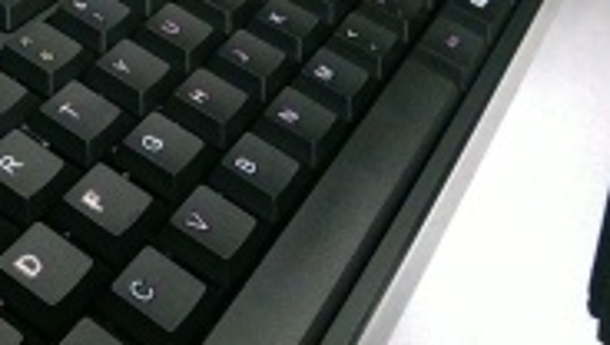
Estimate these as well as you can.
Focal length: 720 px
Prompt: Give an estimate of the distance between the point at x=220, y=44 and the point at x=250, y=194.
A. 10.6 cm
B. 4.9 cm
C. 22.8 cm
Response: B

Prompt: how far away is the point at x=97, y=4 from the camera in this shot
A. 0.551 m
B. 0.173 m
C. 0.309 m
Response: B

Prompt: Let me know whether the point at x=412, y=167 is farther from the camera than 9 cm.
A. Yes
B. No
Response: A

